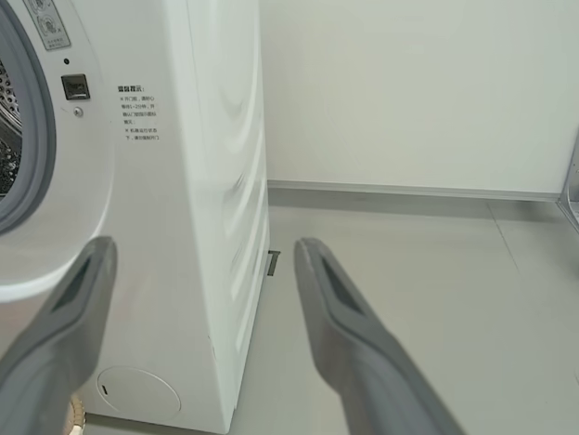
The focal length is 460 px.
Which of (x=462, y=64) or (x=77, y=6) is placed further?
(x=462, y=64)

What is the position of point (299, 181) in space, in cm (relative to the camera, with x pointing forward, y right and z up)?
(104.8, 1.6, 8.0)

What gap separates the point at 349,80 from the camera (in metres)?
0.936

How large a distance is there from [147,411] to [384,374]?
0.566 metres

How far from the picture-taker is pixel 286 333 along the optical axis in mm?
780

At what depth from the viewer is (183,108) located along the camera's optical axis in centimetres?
36.4

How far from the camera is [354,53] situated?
91.1 cm

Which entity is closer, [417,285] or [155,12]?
[155,12]

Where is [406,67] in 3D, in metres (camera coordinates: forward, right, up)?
(0.916, 0.207, 0.275)

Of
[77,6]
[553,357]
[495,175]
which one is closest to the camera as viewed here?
[77,6]

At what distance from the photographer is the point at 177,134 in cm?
36.8

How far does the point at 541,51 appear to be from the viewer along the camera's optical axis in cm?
88.5

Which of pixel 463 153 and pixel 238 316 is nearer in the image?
pixel 238 316

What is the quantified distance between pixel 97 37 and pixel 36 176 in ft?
0.526

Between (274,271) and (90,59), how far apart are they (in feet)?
2.074

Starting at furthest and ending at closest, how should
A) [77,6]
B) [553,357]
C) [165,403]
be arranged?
[553,357] → [165,403] → [77,6]

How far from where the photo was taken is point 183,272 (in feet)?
1.429

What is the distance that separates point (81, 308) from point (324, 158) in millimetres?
952

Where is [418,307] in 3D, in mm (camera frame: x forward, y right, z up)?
(839, 216, -155)

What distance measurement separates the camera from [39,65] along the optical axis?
36.5cm

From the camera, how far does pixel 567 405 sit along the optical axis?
66.7cm

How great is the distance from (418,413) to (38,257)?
1.605 feet

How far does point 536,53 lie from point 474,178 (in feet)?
0.799
